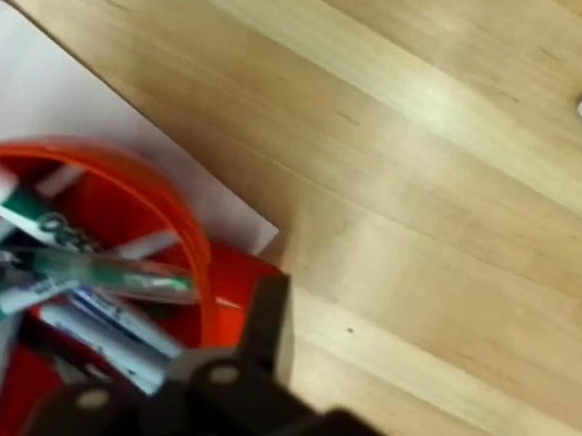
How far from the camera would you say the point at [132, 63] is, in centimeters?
34.2 centimeters, roughly.

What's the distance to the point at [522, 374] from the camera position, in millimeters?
Its depth is about 380 millimeters.

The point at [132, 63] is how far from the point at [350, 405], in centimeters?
Approximately 21.2 centimeters.

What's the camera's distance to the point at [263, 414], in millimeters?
Close to 104 millimeters.

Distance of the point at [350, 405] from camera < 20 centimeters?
no

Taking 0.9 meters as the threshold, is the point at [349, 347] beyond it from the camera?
no

